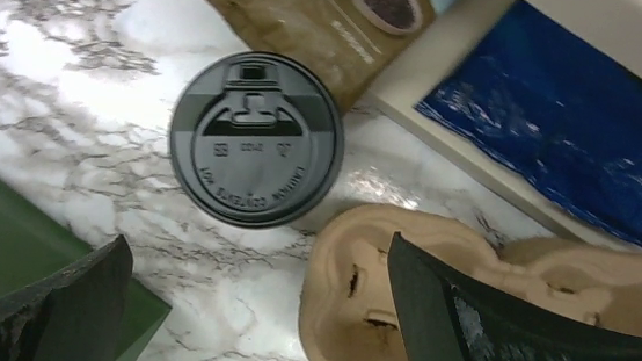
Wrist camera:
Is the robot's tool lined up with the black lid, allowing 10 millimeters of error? no
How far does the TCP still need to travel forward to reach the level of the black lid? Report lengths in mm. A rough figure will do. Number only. 82
